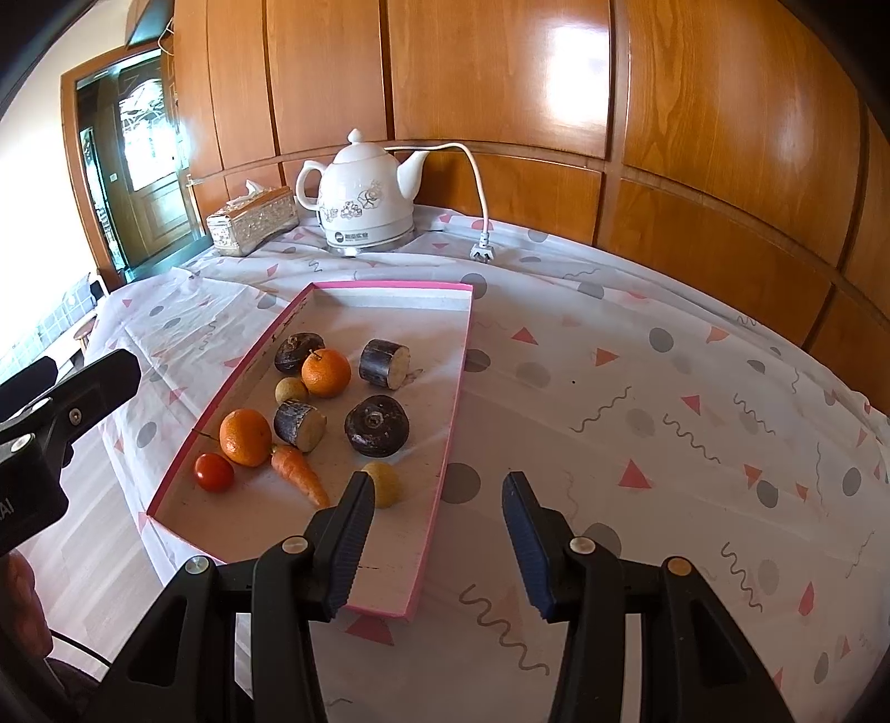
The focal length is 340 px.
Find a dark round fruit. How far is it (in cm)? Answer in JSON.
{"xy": [375, 427], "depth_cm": 21.7}
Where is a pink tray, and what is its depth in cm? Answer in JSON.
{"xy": [236, 525], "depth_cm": 18.5}
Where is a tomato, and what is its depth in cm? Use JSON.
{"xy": [214, 473], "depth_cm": 19.0}
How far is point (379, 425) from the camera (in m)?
0.22
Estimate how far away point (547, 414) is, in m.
0.26
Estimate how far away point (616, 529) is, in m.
0.19
